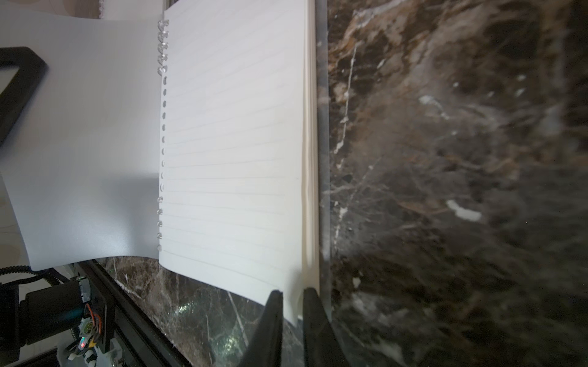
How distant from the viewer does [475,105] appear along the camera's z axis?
0.070 metres

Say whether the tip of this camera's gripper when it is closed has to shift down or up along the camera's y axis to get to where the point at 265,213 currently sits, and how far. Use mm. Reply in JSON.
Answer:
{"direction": "up", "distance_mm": 35}

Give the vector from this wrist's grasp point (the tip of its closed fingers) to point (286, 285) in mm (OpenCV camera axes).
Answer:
(-4, 1, 16)

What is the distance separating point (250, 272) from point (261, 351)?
0.219 feet

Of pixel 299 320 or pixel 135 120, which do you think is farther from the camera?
pixel 135 120

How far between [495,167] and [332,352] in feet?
0.247

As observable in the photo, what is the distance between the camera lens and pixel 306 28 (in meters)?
0.104

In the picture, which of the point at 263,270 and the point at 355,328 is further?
the point at 263,270

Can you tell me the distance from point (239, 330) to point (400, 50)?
17.0cm

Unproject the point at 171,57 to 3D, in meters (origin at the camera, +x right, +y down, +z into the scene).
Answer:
(-0.104, -0.100, 0.176)

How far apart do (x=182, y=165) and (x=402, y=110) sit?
0.156 meters

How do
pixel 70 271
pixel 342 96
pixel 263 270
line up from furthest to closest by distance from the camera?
pixel 70 271
pixel 263 270
pixel 342 96

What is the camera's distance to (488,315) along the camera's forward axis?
6.8cm

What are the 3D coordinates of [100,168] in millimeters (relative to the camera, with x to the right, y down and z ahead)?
(-174, -12, 185)

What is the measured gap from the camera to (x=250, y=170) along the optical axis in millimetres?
120

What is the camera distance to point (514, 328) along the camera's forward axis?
0.064 metres

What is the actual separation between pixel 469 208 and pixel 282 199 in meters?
0.077

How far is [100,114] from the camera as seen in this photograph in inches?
7.39

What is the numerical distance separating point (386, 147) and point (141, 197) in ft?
0.708

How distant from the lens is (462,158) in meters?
0.072

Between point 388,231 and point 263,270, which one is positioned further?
point 263,270

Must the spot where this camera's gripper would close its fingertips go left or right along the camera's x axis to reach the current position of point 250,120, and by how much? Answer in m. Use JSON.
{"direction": "left", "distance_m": 0.026}

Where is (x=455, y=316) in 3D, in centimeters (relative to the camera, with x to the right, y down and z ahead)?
(5.7, 4.4, 7.2)

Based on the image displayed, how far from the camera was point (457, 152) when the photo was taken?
0.073 m

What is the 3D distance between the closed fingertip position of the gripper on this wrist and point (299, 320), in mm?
22

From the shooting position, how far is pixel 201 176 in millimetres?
148

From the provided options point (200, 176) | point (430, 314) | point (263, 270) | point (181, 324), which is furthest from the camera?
point (181, 324)
